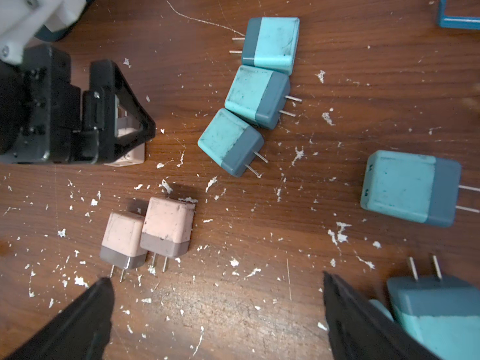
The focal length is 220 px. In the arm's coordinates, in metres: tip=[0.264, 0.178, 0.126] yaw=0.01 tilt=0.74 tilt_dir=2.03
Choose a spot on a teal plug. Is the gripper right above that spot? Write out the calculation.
Teal plug: pixel (269, 49)
Where the gripper would land: (256, 250)
Gap right in the image ≈ 0.023 m
Gap up in the image ≈ 0.161 m
Image right, in the arm's axes = (cos(yaw), sin(yaw)) = (cos(0.01), sin(0.01)) = (1.000, 0.010)
Image up, in the arm's axes = (-sin(yaw), cos(yaw)) = (-0.010, 1.000)
Move = gap right × image right + gap up × image up = 0.023 × (1.000, 0.010) + 0.161 × (-0.010, 1.000) = (0.021, 0.161) m
Goal = tip + move = (0.264, 0.178) + (0.021, 0.161) = (0.285, 0.339) m
Length of the move = √(0.021² + 0.161²) = 0.162 m
Lined up (within 0.02 m)? 0.162 ≥ 0.02, so no
